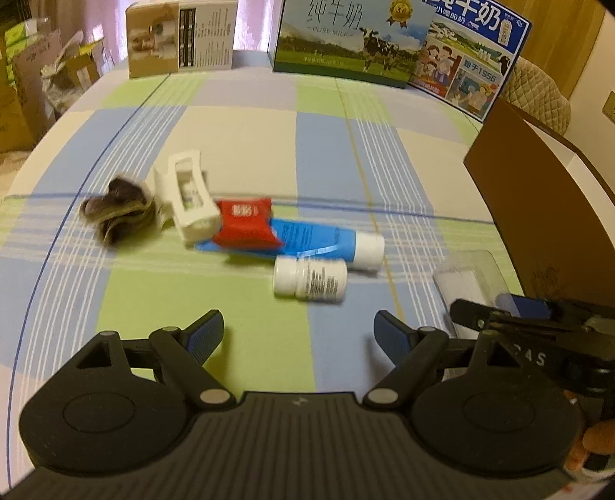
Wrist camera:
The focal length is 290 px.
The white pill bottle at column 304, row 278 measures 2.8 centimeters across.
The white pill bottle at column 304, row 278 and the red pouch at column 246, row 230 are 5.0 centimeters apart.
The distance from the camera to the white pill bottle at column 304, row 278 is 18.2 centimeters.
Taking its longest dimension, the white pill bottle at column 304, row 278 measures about 4.8 centimeters.
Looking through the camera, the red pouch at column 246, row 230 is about 18.8 centimeters away.
